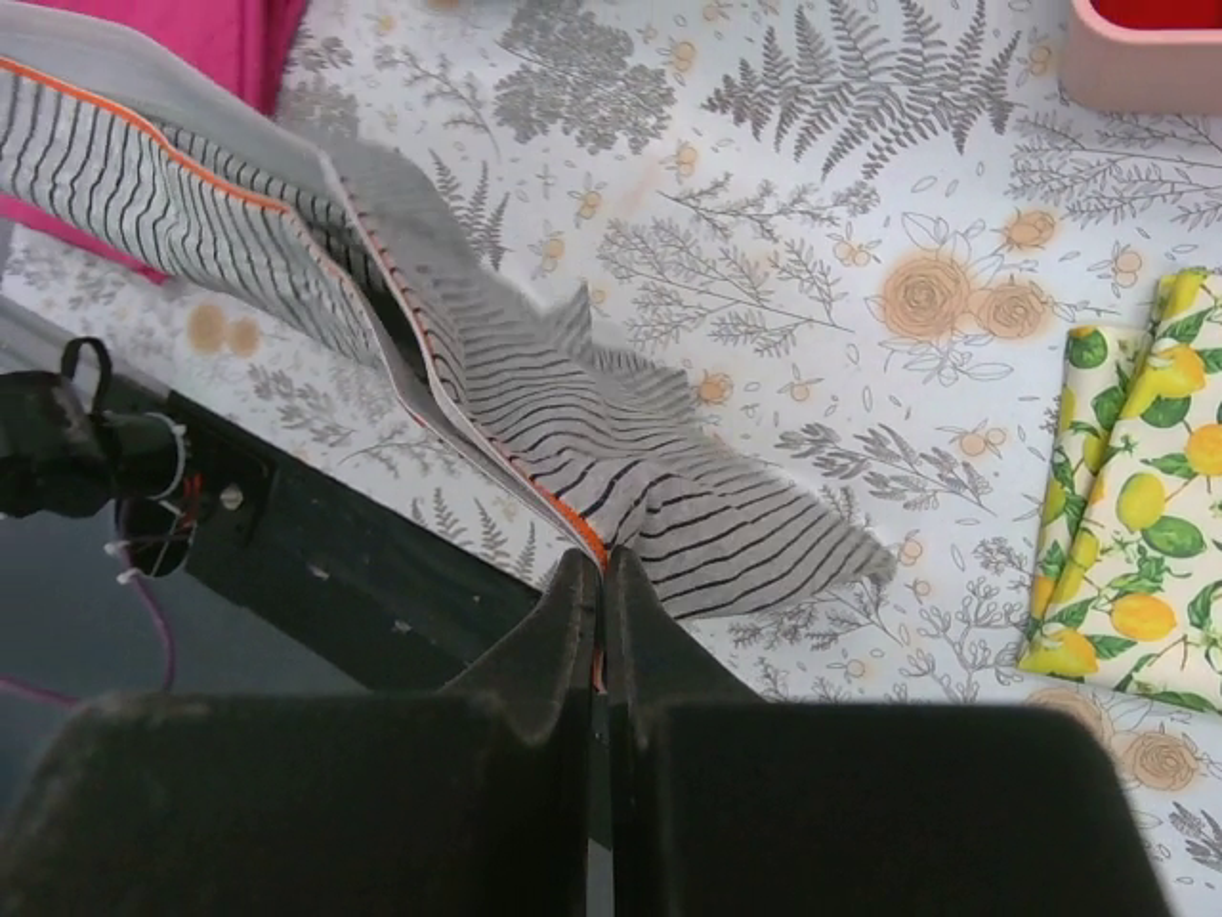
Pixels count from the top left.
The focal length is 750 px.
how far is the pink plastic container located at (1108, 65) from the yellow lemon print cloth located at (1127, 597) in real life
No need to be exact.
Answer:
9 in
